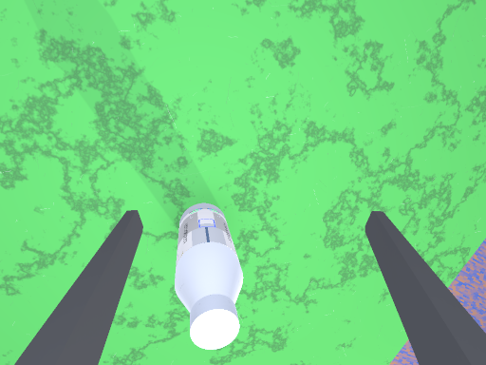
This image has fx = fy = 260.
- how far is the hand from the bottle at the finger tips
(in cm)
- Looks like 8.9 centimeters.
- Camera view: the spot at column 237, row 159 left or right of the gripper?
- Confirmed: left.
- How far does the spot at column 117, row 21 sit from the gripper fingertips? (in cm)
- I'd put it at 22.8 centimeters.
